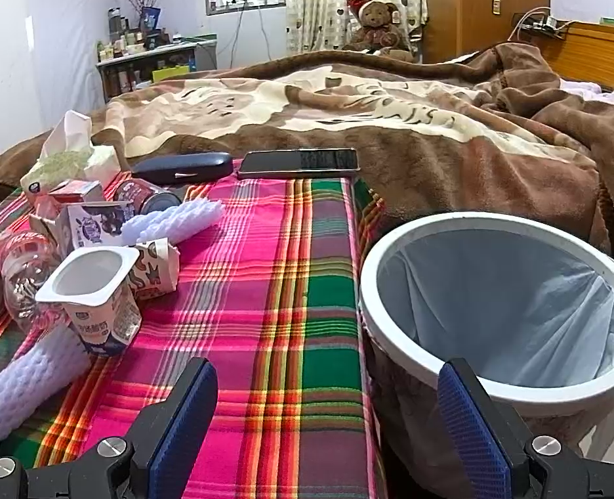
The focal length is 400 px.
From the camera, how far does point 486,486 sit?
7.0 centimetres

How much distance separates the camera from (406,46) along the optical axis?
2.38 m

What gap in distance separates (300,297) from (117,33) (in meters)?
2.80

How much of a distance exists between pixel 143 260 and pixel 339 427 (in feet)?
0.58

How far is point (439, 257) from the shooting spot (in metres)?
0.38

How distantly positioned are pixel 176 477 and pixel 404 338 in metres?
0.19

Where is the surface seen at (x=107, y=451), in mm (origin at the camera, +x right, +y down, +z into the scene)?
(-43, 42, 70)

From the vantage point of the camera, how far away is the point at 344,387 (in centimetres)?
22.3

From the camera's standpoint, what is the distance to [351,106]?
104.0cm

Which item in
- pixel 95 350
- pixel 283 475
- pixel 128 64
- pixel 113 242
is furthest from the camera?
pixel 128 64

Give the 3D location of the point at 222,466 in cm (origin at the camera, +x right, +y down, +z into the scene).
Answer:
(-4.4, 10.9, 18.0)

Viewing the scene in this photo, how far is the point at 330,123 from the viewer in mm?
908

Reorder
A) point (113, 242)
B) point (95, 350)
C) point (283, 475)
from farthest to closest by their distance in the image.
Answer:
point (113, 242) → point (95, 350) → point (283, 475)

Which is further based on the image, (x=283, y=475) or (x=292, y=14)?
(x=292, y=14)

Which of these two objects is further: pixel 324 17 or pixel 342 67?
pixel 324 17

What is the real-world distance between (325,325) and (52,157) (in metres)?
0.49

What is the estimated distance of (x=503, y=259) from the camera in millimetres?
377

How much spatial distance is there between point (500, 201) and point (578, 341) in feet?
1.34

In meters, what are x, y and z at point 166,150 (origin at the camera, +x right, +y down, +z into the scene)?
(-0.275, -0.195, 0.741)

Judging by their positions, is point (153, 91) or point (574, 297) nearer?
point (574, 297)

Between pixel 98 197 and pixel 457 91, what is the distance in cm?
119.6

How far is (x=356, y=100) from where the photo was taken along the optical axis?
3.432 feet

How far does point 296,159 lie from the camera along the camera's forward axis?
0.53 m
